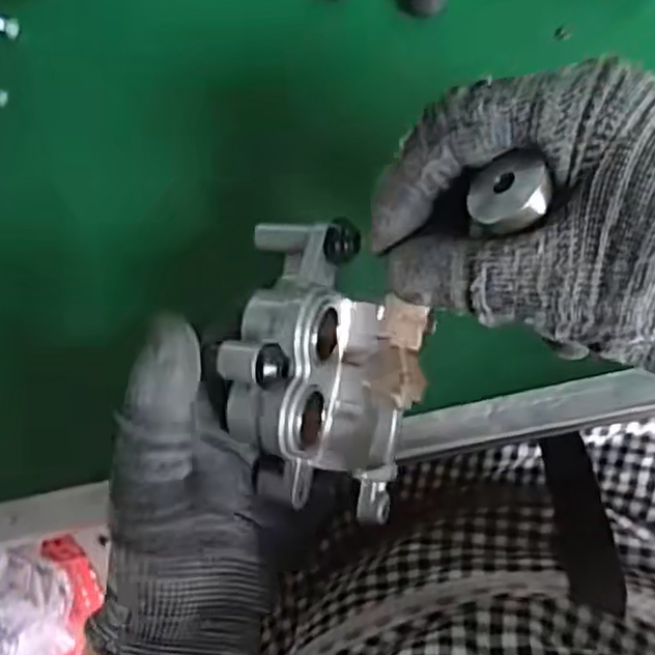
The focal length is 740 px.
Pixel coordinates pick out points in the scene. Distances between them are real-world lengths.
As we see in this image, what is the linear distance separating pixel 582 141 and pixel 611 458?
31.5 cm

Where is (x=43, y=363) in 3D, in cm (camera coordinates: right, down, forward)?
(-14.9, 1.9, 38.0)

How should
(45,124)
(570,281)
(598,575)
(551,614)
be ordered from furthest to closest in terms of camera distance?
(45,124)
(598,575)
(551,614)
(570,281)

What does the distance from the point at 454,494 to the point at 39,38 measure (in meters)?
0.358

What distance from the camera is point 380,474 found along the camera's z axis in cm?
27.7

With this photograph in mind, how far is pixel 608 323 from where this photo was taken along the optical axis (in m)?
0.200

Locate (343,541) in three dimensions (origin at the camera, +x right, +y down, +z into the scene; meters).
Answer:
(0.010, 0.130, 0.440)

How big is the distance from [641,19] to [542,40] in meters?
0.043

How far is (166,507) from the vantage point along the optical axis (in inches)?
9.51

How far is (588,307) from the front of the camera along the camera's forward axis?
0.201 meters

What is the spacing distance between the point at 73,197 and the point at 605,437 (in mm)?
343

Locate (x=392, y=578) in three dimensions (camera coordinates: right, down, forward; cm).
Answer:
(3.3, 12.9, 37.0)

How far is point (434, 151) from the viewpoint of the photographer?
0.224 metres

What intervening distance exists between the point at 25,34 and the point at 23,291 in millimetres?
128

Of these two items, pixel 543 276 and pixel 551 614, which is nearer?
pixel 543 276

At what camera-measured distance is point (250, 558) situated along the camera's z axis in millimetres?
275

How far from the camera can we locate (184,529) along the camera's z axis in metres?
0.247

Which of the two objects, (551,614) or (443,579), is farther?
(443,579)

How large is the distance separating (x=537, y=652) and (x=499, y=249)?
153 millimetres

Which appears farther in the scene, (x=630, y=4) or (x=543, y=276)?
(x=630, y=4)

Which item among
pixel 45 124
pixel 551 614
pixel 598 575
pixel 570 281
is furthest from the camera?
pixel 45 124

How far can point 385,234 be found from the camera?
9.33 inches

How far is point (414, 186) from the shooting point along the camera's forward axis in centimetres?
23.0
